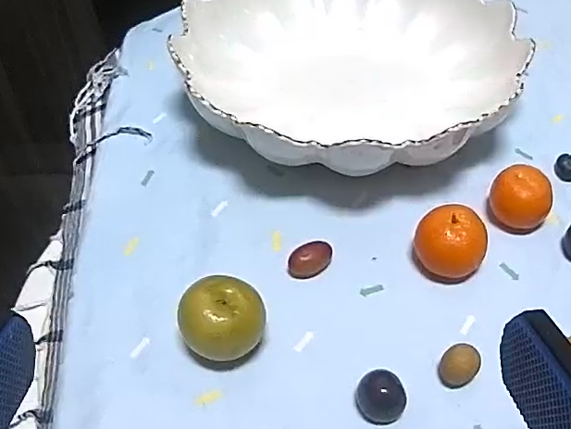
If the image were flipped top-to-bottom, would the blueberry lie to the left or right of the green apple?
right
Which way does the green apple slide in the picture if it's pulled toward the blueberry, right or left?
right
